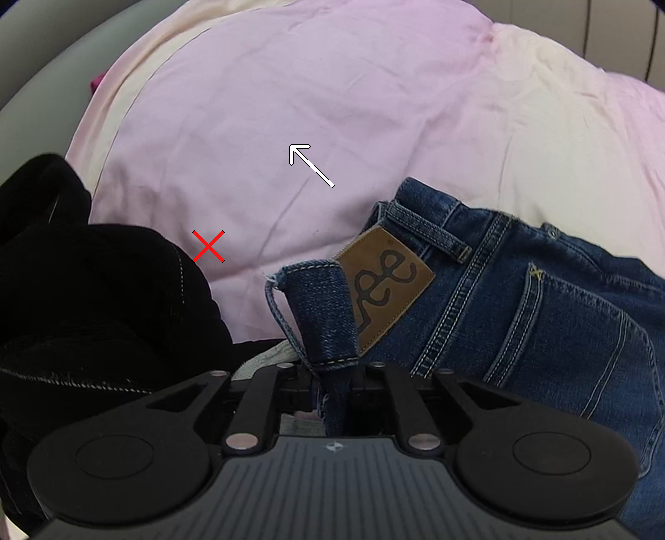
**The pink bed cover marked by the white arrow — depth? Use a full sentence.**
The pink bed cover marked by the white arrow appears at a camera distance of 9.2in.

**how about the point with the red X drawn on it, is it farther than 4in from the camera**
yes

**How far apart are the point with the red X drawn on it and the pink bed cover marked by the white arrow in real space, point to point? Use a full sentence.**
The actual distance between the point with the red X drawn on it and the pink bed cover marked by the white arrow is close to 4.1in.

